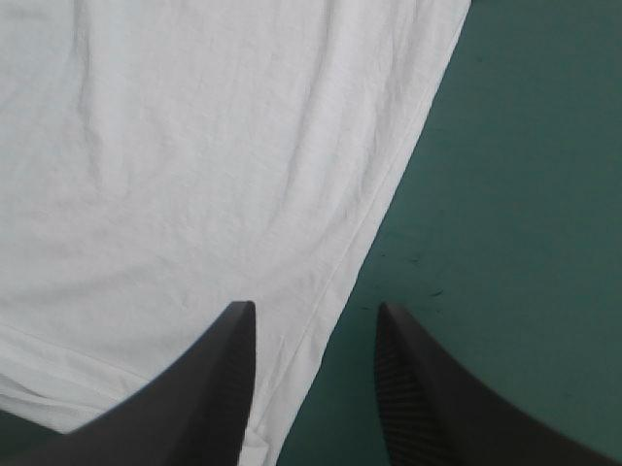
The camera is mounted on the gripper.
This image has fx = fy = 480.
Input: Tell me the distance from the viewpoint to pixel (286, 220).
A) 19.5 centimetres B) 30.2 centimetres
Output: B) 30.2 centimetres
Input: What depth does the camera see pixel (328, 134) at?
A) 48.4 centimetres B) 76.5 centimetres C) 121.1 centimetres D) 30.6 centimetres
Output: D) 30.6 centimetres
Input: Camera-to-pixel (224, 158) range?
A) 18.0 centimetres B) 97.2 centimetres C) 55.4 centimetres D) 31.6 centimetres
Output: D) 31.6 centimetres
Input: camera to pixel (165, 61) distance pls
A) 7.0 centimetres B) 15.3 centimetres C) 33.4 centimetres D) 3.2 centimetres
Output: C) 33.4 centimetres
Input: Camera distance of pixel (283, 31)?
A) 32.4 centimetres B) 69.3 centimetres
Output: A) 32.4 centimetres
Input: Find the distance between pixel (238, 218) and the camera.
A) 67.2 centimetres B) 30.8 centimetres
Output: B) 30.8 centimetres
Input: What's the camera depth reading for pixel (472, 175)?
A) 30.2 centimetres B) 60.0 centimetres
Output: A) 30.2 centimetres
